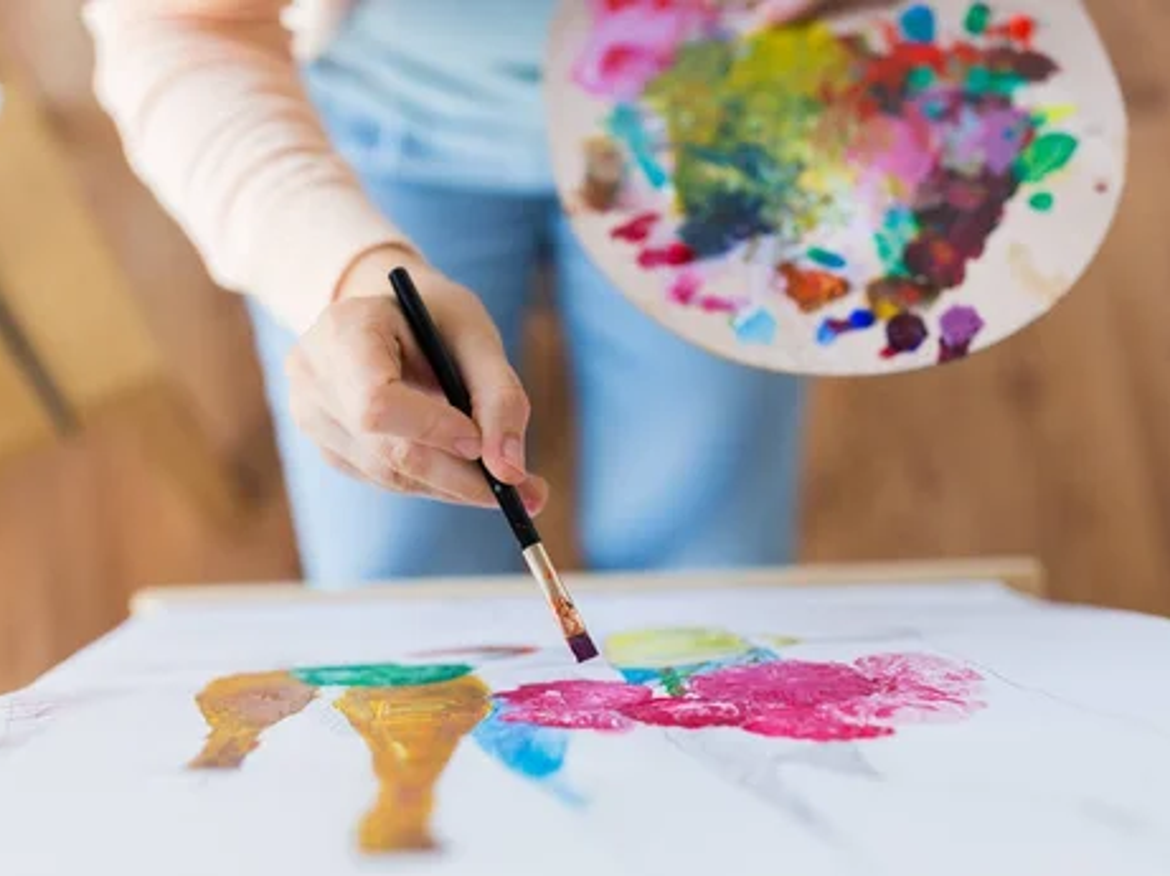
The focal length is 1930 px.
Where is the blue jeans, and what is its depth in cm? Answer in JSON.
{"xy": [628, 397], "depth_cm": 112.2}
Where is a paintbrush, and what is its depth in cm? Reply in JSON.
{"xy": [501, 488], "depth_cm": 83.1}
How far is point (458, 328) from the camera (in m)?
0.84
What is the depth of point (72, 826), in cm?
71.3
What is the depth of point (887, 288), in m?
0.94
